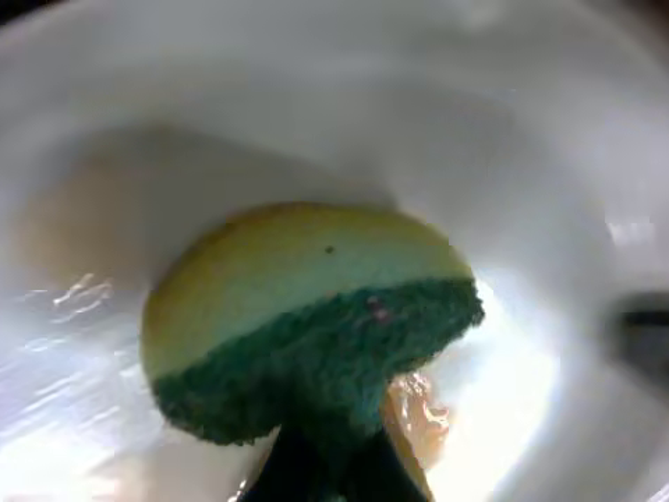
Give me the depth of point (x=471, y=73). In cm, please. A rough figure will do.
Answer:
~8 cm.
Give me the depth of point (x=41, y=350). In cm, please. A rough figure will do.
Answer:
~8 cm.
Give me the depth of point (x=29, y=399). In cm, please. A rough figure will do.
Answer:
~8 cm.
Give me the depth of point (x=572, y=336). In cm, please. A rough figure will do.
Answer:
~12 cm.
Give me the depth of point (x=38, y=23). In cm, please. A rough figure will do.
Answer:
~6 cm.
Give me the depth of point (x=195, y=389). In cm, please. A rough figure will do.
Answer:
~8 cm.
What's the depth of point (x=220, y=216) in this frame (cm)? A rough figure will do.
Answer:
~8 cm.
